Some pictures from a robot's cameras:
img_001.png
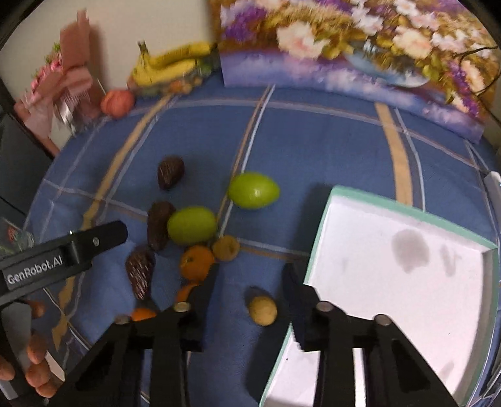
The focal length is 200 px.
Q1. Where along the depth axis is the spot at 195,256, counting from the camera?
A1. 17.4 cm

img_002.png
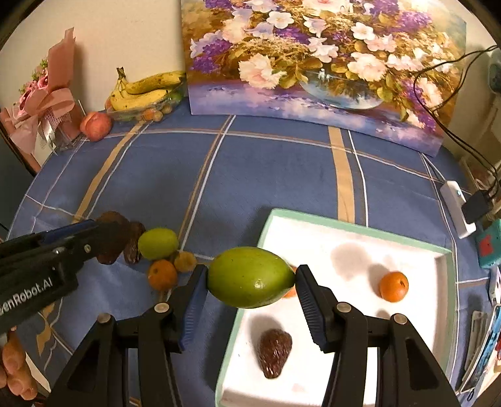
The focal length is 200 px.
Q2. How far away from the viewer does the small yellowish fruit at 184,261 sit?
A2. 21.2 cm

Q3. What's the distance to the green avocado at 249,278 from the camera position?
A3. 9.7 cm

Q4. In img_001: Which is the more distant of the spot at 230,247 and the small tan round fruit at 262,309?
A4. the spot at 230,247

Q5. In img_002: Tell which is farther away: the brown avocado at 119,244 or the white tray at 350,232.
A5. the white tray

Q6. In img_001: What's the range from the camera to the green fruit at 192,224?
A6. 18.3 cm

